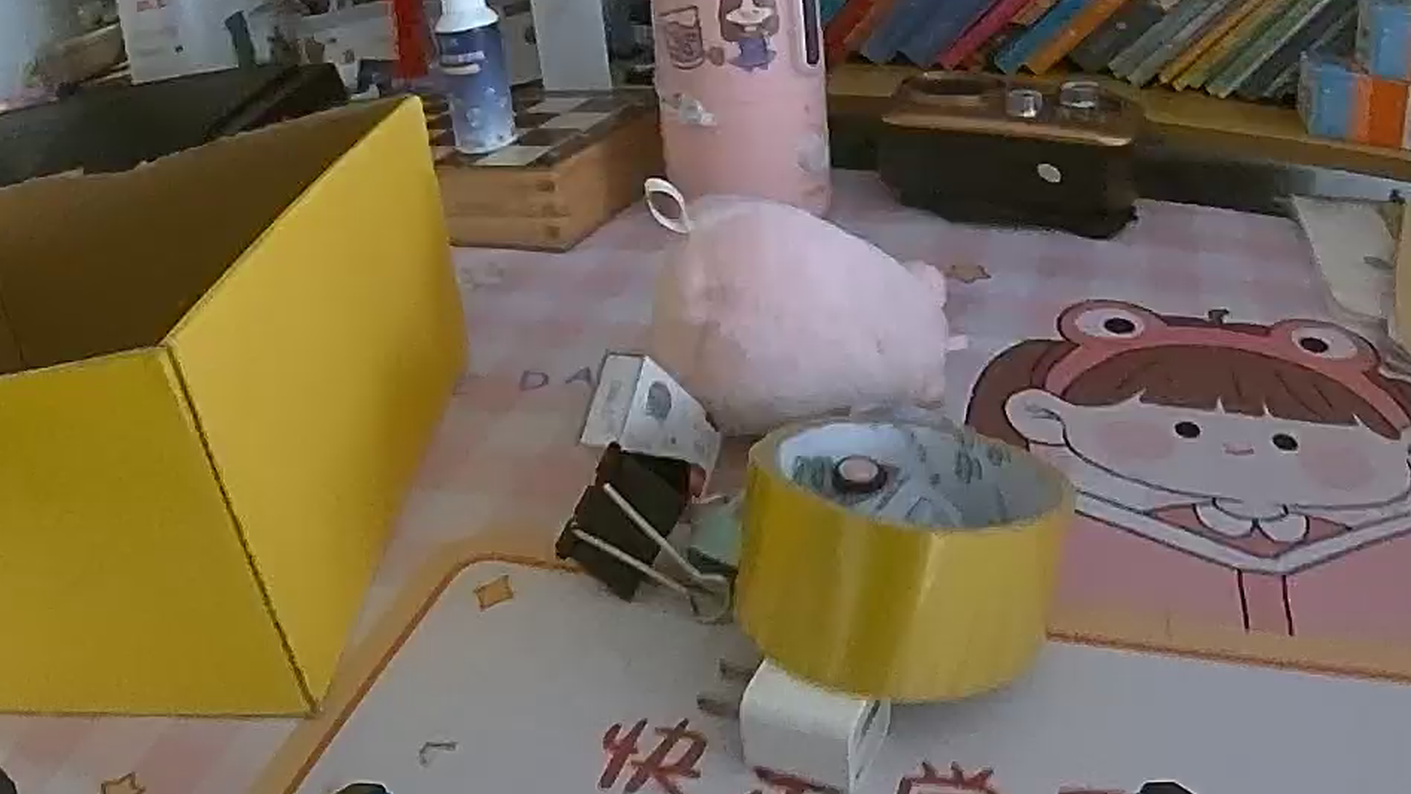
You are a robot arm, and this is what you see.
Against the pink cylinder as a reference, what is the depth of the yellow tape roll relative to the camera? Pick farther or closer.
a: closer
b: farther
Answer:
a
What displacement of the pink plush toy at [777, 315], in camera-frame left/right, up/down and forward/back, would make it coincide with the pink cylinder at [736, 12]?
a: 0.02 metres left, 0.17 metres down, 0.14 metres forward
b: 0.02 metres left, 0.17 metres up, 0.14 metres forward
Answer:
b
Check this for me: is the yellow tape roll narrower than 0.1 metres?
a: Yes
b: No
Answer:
a
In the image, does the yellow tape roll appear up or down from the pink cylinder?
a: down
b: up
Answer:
a
